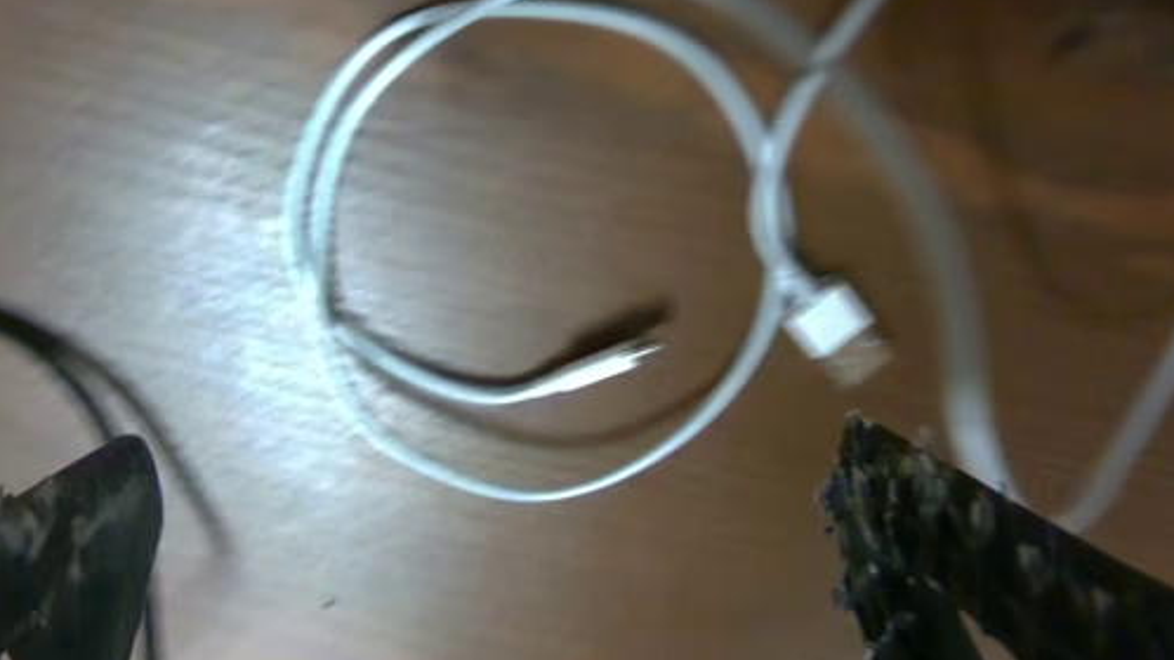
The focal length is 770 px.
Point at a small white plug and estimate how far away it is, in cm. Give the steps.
Pixel: (833, 333)
Edges: (814, 357), (869, 312)
Size in the image = √((869 − 814)² + (357 − 312)²) = 71 px
Actual size ≈ 1.6 cm
Distance = focal length × actual size ÷ size in the image = 770 × 1.6 ÷ 71 = 17.4 cm
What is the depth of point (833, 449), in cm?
18.8
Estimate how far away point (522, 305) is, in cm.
17.5
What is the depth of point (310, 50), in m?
0.15
